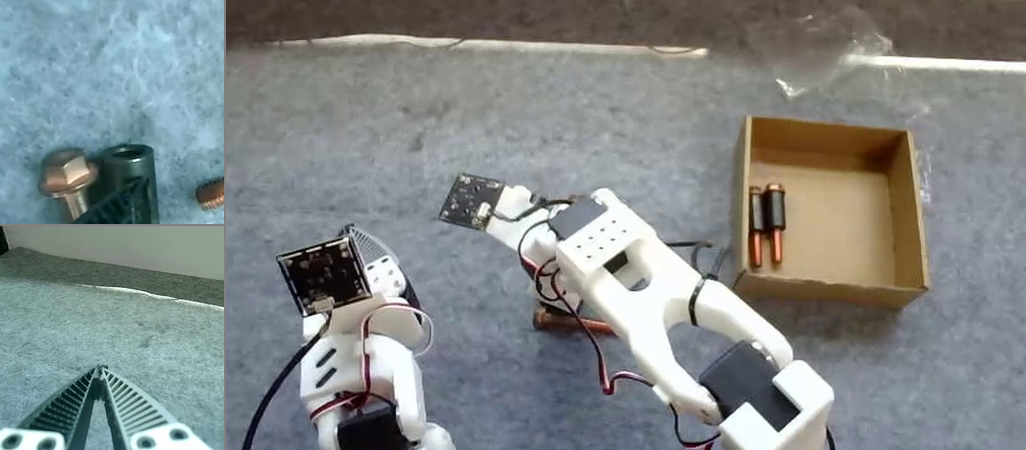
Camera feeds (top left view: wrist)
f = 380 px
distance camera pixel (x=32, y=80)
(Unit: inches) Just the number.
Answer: 5
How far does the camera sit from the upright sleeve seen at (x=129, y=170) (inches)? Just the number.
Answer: 5
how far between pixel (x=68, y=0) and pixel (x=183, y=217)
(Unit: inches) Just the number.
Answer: 3
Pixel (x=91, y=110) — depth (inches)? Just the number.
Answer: 5
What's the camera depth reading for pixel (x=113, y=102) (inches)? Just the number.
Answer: 5
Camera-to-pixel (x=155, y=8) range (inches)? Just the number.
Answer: 5
